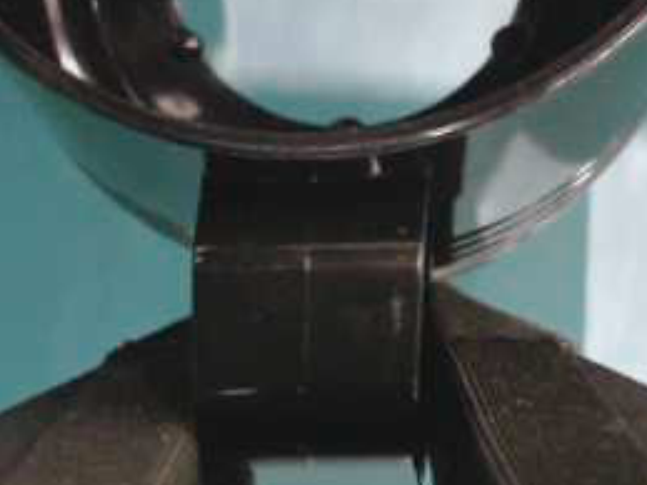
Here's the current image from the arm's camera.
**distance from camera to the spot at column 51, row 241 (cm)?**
About 22.9 centimetres.

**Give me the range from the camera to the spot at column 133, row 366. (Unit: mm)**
About 126 millimetres.

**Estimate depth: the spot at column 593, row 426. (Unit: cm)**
About 10.3 centimetres.

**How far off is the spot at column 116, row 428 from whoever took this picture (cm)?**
About 10.8 centimetres.

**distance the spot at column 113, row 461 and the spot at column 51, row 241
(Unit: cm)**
About 13.3 centimetres.

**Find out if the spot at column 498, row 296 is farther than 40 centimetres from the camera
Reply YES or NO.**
NO.

